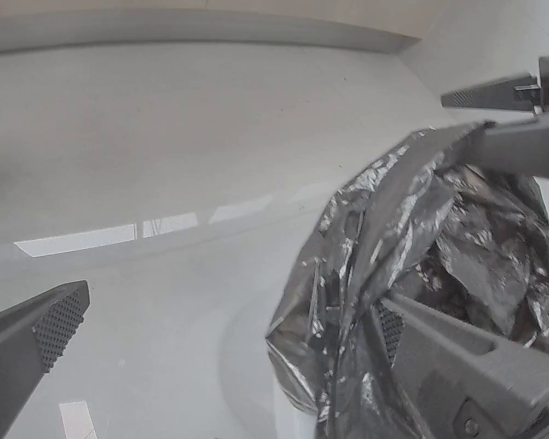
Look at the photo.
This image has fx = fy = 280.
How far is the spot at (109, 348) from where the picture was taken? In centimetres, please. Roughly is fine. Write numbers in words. Twenty-eight centimetres.
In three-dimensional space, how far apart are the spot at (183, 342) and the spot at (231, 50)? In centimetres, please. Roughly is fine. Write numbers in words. Sixty centimetres.
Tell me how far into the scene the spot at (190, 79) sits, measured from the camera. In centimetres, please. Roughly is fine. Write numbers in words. Forty-nine centimetres.
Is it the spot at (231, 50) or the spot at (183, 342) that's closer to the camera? The spot at (183, 342).
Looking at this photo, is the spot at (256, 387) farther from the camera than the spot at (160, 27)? Nope.
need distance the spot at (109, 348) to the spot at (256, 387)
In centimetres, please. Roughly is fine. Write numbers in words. Seventeen centimetres.
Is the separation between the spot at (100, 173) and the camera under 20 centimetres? Nope.
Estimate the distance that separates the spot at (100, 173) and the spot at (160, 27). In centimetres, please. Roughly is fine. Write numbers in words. Thirty-seven centimetres.
